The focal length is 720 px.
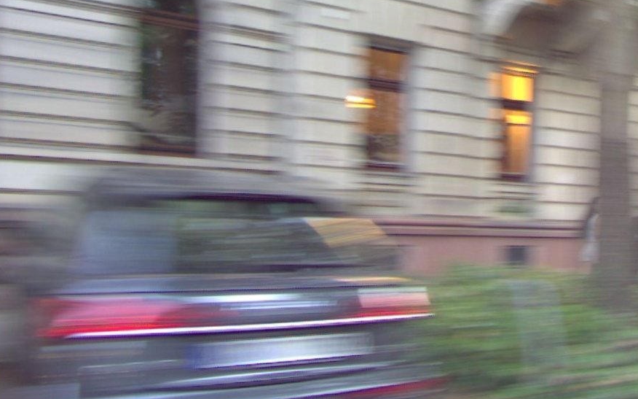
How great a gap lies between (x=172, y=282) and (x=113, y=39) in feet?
21.6

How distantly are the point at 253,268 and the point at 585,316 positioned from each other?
2807 millimetres

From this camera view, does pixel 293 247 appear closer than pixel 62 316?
No

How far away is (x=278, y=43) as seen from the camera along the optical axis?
32.9 ft

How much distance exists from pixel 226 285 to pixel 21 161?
20.8ft

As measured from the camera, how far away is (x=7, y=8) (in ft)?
28.5

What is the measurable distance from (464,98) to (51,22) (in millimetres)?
5753

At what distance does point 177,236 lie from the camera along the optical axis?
3399 mm

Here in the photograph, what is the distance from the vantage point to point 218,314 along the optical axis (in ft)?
10.1

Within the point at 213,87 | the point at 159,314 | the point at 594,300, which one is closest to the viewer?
the point at 159,314

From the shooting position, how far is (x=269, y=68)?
9997mm

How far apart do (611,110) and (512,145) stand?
817 centimetres

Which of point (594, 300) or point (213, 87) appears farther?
point (213, 87)

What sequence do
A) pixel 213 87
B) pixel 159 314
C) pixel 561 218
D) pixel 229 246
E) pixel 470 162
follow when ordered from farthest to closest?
pixel 561 218 → pixel 470 162 → pixel 213 87 → pixel 229 246 → pixel 159 314

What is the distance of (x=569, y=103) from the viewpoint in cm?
1227

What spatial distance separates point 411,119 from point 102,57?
436 cm

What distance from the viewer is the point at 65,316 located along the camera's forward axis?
3.08m

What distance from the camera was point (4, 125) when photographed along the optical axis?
867 cm

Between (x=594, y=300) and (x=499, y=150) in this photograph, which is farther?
(x=499, y=150)

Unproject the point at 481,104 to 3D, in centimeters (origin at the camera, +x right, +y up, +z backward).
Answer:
(264, 148, -1143)

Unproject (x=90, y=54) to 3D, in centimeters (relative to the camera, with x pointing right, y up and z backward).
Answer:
(-262, 163, -905)

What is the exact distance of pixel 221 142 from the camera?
382 inches

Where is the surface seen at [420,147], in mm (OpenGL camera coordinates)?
(1547, 755, -10821)
